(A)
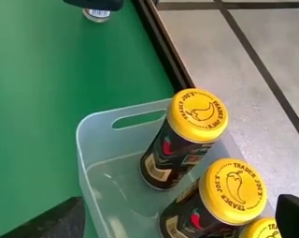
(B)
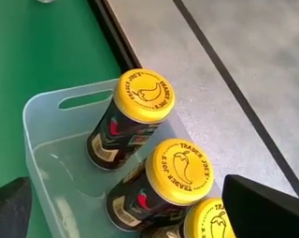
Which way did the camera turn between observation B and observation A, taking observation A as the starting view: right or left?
Right.
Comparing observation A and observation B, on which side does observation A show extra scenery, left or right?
Left.
